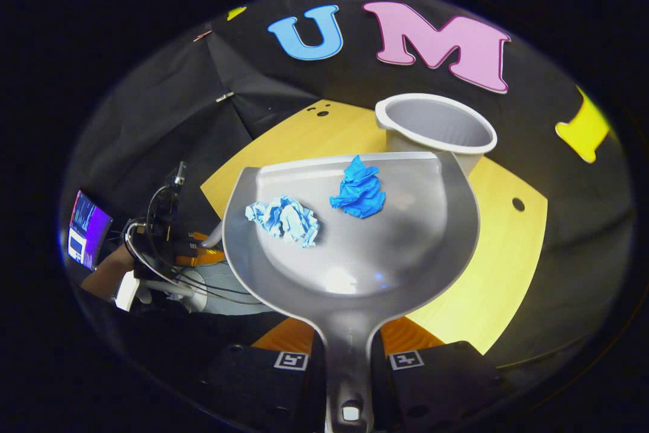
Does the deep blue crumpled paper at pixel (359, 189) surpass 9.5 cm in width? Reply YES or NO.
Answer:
NO
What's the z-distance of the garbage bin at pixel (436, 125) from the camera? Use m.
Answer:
0.324 m from the camera.
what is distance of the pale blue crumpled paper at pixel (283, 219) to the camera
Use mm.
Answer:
167 mm or so.
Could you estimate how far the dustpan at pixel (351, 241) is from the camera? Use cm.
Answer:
Estimated at 16.3 cm.
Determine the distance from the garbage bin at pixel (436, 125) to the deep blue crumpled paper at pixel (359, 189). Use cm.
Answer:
My estimate is 31.0 cm.
